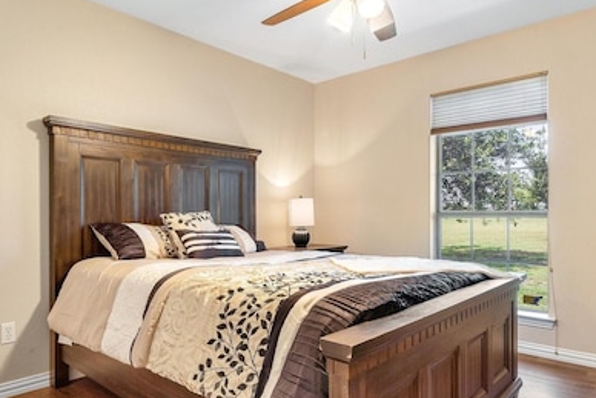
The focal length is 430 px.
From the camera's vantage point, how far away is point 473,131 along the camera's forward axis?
374 cm

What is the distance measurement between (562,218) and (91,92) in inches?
140

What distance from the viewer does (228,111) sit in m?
3.97

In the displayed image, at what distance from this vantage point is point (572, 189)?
10.4 feet

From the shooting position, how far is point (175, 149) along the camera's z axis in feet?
11.1

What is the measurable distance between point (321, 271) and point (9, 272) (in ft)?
6.38

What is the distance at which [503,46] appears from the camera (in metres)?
3.52

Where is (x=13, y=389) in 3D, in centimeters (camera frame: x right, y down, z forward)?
(-173, 116, 257)

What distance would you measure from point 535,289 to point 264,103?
293 centimetres

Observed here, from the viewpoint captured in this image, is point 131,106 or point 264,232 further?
point 264,232

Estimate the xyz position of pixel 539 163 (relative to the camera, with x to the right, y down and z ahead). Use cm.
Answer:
(192, -28, 343)

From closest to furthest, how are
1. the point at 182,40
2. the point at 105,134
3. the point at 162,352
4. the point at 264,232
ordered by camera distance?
the point at 162,352 < the point at 105,134 < the point at 182,40 < the point at 264,232

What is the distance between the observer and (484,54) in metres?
3.62

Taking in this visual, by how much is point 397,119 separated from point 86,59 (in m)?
2.70

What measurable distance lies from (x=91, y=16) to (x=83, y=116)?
2.36 ft

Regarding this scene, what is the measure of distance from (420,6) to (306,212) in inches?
79.7

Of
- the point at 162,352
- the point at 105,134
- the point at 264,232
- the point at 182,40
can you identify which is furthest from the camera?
the point at 264,232

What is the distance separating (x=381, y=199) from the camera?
14.0ft

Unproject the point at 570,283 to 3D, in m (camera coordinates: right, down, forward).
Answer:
(2.01, 0.63, 3.16)

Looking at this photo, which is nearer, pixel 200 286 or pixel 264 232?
pixel 200 286

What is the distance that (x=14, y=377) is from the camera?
2586mm

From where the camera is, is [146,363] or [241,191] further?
[241,191]

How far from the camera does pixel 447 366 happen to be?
173 cm
